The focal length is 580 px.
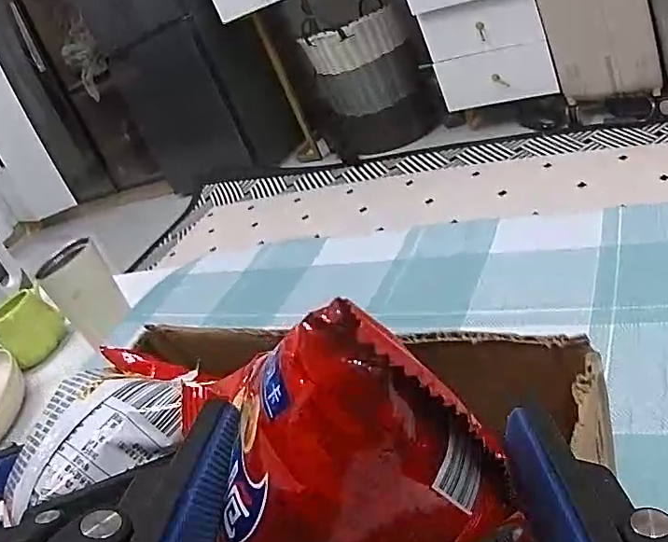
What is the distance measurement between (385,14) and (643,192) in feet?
3.515

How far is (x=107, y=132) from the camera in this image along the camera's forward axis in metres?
2.818

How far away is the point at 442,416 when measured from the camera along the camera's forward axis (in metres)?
0.116

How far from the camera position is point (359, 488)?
0.110 m

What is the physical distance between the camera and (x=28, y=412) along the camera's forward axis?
0.671 metres

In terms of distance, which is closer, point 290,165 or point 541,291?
point 541,291

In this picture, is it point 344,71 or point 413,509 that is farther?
point 344,71

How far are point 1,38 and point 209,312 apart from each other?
118.37 inches

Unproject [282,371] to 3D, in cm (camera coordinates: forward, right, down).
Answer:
(11.8, -1.1, 2.1)

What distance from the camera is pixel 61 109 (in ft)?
9.295

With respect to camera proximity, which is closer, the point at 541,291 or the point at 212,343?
the point at 212,343

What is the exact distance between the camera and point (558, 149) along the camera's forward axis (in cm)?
159.1

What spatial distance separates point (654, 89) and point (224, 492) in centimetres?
175.9

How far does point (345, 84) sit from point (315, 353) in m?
1.946

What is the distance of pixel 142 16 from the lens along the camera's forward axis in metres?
2.087

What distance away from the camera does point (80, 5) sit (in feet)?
7.232

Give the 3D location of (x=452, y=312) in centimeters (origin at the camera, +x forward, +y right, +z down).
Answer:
(37.3, 7.8, 2.8)

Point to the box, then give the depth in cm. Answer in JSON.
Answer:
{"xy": [591, 400], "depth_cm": 14.0}

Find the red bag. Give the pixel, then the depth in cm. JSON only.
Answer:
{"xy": [348, 465], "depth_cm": 11.1}
